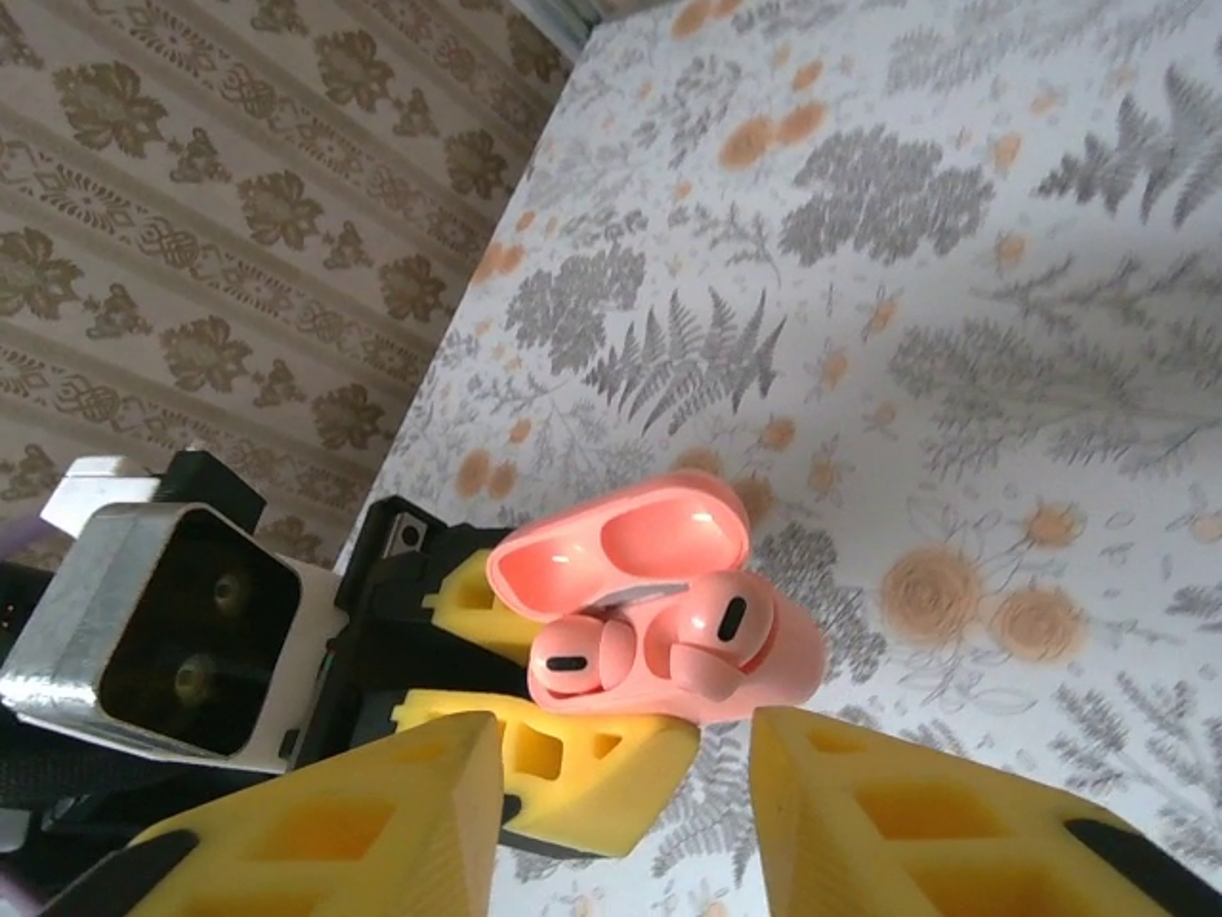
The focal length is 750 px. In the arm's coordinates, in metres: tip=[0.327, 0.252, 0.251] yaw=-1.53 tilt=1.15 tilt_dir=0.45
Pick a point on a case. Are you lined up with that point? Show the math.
Case: at (631, 545)
Going straight down, the gripper lands at: (1093, 841)
Gap right in the picture ≈ -0.019 m
Gap up in the picture ≈ 0.042 m
Picture right, in the arm's axes = (cos(yaw), sin(yaw)) = (cos(-1.53), sin(-1.53)) = (0.041, -0.999)
Picture up, in the arm's axes = (-sin(yaw), cos(yaw)) = (0.999, 0.041)
Move = gap right * picture right + gap up * picture up = -0.019 * (0.041, -0.999) + 0.042 * (0.999, 0.041) = (0.041, 0.021) m
Goal = tip + move = (0.327, 0.252) + (0.041, 0.021) = (0.368, 0.273) m
Length of the move = sqrt(0.041^2 + 0.021^2) = 0.046 m
Lined up (within 0.02 m)? 0.046 >= 0.02, so no
